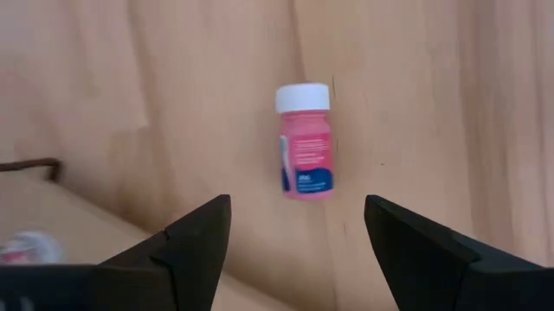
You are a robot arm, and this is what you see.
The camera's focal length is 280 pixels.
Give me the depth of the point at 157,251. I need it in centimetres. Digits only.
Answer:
6.2
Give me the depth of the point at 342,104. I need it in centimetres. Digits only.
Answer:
22.5
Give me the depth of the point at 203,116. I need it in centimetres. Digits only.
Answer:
24.2
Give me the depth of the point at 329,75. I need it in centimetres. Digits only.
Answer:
22.4
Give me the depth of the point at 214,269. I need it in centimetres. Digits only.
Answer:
8.5
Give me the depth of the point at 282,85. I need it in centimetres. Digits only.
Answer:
23.0
